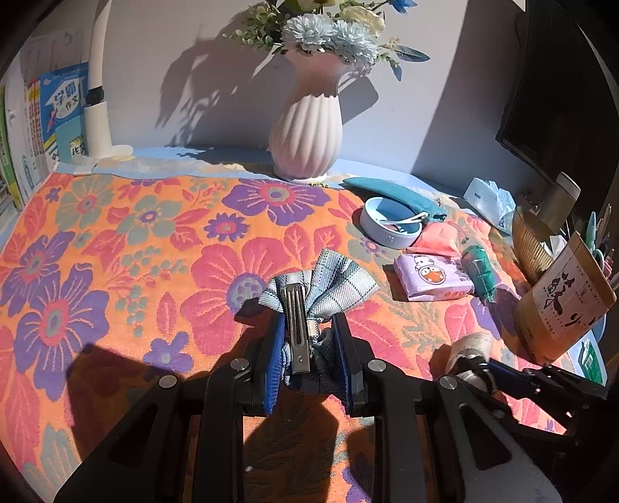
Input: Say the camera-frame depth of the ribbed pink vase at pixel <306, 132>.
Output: Approximately 24.1 centimeters.
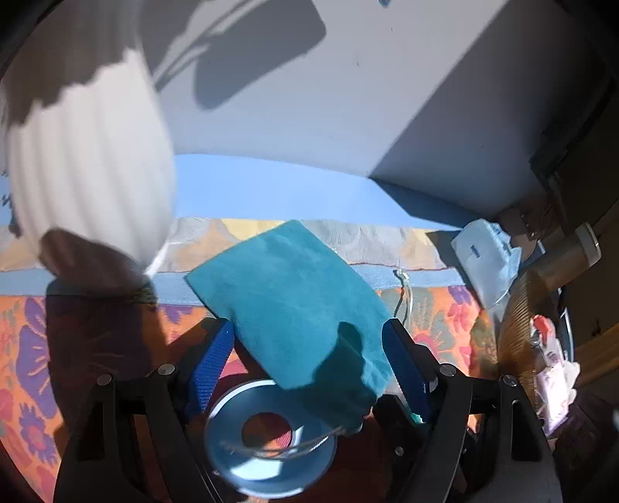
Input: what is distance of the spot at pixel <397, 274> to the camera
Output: It's roughly 18.8 centimeters from the lens.
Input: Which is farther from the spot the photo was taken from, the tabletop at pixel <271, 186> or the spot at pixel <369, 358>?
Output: The tabletop at pixel <271, 186> is the farther one.
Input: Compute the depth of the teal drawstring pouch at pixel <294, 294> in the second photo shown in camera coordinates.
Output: It's about 12.9 centimeters away.
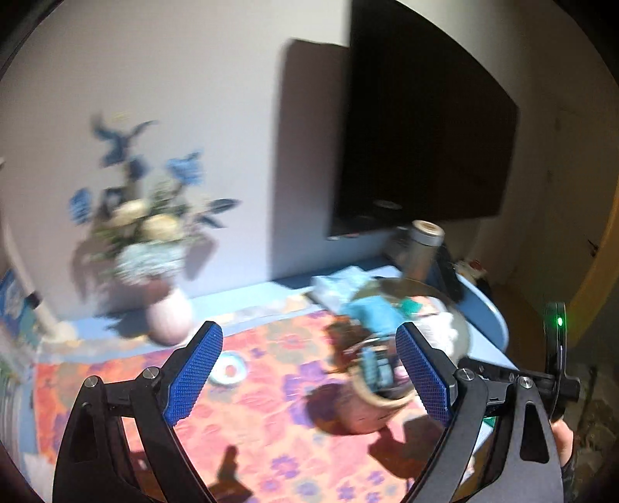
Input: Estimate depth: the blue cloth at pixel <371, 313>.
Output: About 37.9 centimeters from the camera.
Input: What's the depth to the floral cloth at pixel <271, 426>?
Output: It's about 29.7 centimeters away.
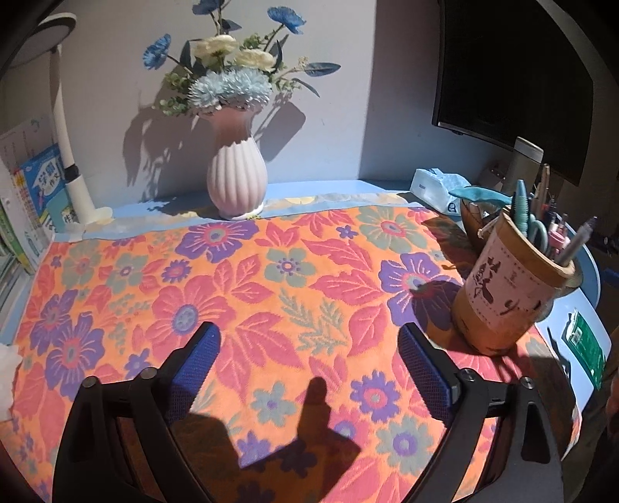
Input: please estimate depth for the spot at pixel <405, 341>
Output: Estimated at 10.1 centimeters.
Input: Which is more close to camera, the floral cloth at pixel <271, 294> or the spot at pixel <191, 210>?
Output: The floral cloth at pixel <271, 294> is in front.
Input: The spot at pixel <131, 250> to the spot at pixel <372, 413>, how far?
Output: Around 36.1 centimeters.
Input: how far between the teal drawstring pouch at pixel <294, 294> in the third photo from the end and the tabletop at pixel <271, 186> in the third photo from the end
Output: Roughly 11.4 centimeters.
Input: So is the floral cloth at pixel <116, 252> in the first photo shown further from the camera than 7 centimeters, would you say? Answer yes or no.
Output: yes
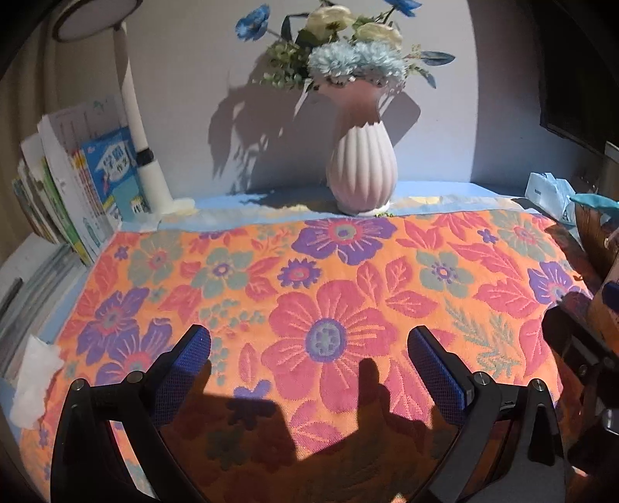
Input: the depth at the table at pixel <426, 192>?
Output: It's 34.8 centimeters away.
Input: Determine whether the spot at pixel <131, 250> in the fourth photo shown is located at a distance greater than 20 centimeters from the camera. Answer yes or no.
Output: yes
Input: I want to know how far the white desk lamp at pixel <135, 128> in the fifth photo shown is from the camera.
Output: Somewhere near 29.1 centimeters.
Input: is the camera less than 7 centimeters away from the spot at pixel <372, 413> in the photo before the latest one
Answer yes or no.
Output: no
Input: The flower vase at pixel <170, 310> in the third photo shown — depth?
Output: It's about 35.6 centimeters away.
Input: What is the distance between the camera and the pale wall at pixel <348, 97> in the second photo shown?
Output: About 17.1 centimeters from the camera.
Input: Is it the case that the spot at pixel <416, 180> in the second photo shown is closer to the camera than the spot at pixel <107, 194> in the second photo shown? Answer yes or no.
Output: no
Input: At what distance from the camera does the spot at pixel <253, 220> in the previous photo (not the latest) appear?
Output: Roughly 33.8 centimeters.
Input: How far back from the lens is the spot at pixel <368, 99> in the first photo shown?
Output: The depth is 33.4 centimeters.
